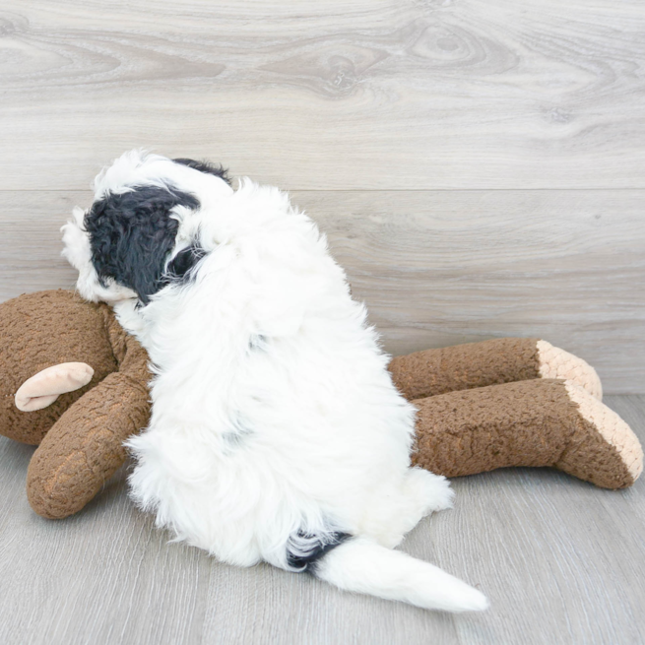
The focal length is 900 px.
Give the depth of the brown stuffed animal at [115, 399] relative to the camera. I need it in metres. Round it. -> 0.62 metres
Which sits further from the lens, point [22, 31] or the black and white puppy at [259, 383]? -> point [22, 31]
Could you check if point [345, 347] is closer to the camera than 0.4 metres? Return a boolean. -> false
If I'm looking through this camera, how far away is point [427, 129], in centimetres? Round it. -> 71 centimetres
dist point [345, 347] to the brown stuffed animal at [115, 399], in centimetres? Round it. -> 16 centimetres
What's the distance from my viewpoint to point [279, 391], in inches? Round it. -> 23 inches
